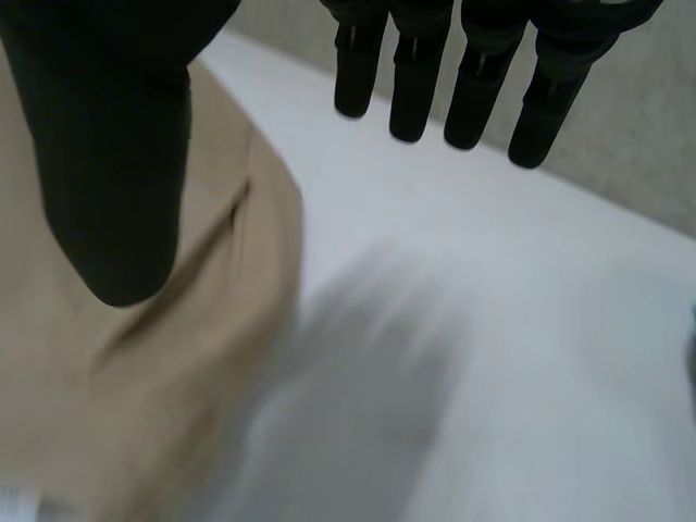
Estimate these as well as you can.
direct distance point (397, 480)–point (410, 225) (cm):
21.7
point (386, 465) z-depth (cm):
19.0
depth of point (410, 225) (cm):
36.1
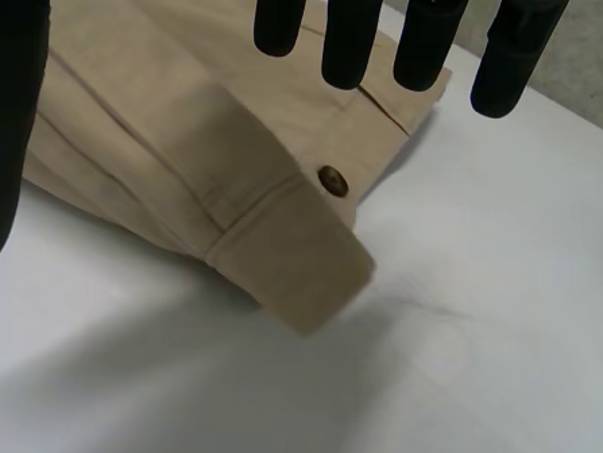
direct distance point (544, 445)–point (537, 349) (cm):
5.3
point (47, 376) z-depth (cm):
16.3
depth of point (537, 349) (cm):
25.2
